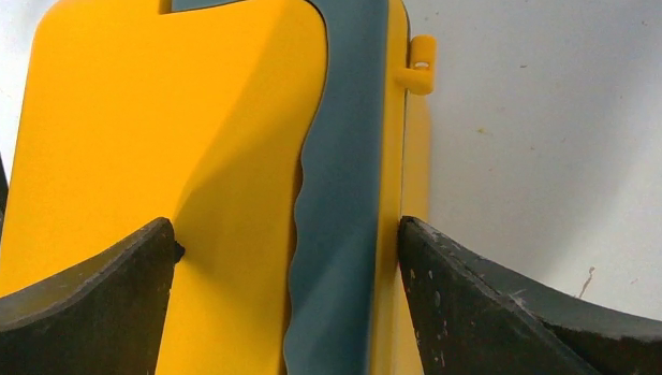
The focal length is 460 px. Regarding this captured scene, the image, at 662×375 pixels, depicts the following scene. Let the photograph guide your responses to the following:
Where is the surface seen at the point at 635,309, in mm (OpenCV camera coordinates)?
(148, 59, 240)

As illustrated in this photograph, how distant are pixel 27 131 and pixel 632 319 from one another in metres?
0.20

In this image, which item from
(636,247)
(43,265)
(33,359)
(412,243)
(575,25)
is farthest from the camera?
(575,25)

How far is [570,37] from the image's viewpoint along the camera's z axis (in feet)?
0.87

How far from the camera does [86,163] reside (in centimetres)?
16.2

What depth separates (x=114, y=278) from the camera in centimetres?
9.4

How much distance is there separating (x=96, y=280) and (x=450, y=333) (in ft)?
0.25

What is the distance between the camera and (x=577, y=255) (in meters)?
0.25

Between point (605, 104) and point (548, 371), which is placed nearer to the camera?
point (548, 371)

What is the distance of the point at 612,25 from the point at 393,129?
0.19 m

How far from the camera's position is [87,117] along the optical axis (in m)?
0.16

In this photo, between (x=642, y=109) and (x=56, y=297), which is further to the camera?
(x=642, y=109)

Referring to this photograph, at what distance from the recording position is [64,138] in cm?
16.7

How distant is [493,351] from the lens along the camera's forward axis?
3.40 inches

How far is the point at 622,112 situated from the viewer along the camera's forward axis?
25.2 cm

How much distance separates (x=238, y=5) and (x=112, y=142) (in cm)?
6.6

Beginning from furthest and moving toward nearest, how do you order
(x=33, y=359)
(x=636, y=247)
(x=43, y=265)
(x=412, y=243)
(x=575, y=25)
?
(x=575, y=25)
(x=636, y=247)
(x=43, y=265)
(x=412, y=243)
(x=33, y=359)

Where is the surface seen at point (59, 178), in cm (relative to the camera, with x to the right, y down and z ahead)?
(-10.3, -0.3, 16.6)

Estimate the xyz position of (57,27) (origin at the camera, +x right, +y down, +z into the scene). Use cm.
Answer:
(-11.1, -6.5, 17.5)

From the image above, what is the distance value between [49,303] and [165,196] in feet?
0.25

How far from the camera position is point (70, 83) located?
169 mm

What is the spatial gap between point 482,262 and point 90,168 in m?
0.14

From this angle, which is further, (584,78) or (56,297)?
(584,78)
